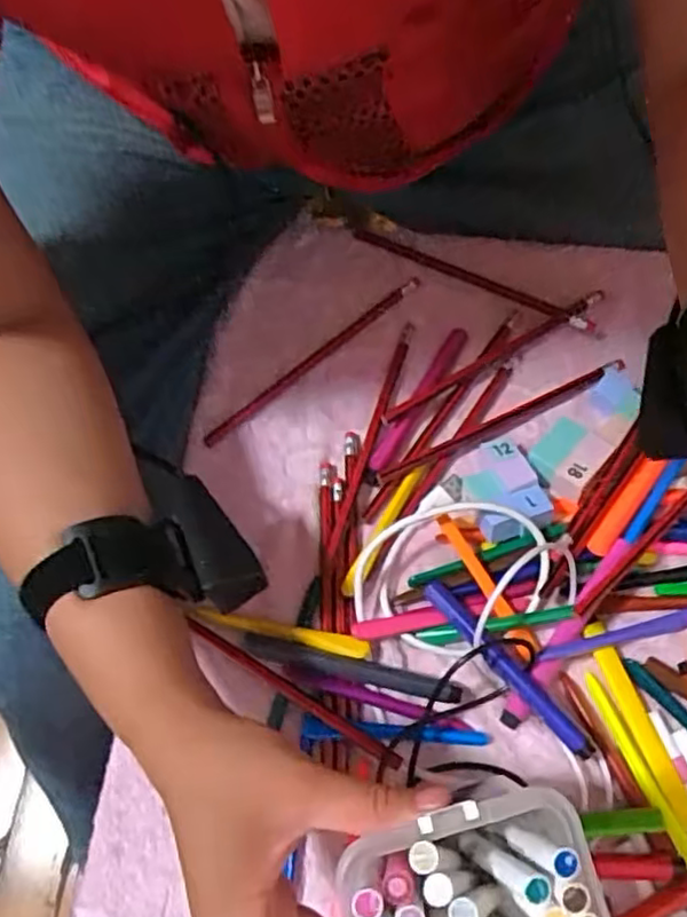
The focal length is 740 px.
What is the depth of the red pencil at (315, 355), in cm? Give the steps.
Edge pixels: (204, 445), (418, 279)
True size across the view ≈ 18.3 cm
Size in the image = √((418 - 204)² + (445 - 279)²) = 271 px
Distance from the camera = focal length · true size / size in the image = 740 · 18.3 / 271 = 50.0 cm
